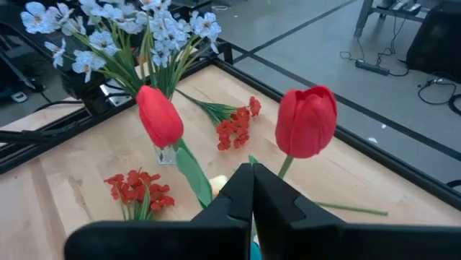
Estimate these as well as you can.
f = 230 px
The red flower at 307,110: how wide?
approx. 1.3 inches
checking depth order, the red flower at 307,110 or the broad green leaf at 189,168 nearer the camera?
the red flower
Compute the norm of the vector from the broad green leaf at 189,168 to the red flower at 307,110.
approx. 3.9 inches
